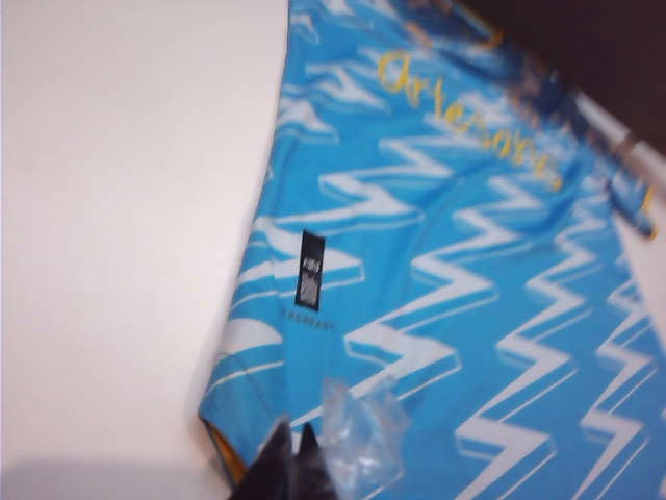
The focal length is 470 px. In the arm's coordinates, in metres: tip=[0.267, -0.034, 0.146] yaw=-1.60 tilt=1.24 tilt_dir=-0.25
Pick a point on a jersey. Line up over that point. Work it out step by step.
Jersey: at (449, 282)
Where the gripper would land: below the image
Offset right in the image ≈ 0.180 m
Offset up in the image ≈ 0.174 m
Image right, in the arm's axes = (cos(yaw), sin(yaw)) = (cos(-1.60), sin(-1.60)) = (-0.029, -1.000)
Image up, in the arm's axes = (-sin(yaw), cos(yaw)) = (1.000, -0.029)
Move = offset right × image right + offset up × image up = 0.180 × (-0.029, -1.000) + 0.174 × (1.000, -0.029) = (0.169, -0.185) m
Goal = tip + move = (0.267, -0.034) + (0.169, -0.185) = (0.436, -0.219) m
Length of the move = √(0.169² + (-0.185)²) = 0.251 m
Lined up to begin with (within 0.02 m)? 0.251 ≥ 0.02, so no
